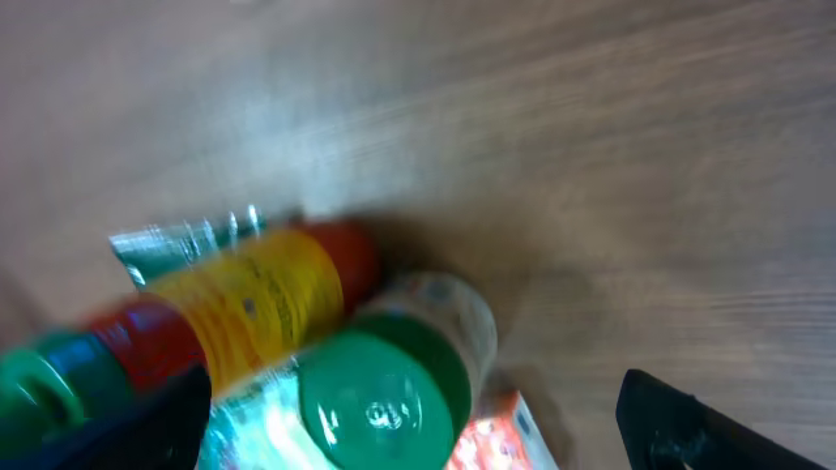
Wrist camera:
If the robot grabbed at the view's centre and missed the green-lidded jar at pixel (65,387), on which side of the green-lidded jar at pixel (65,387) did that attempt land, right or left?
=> right
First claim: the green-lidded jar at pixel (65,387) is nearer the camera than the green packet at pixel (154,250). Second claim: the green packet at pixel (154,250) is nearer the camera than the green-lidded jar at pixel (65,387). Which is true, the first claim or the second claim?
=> the first claim
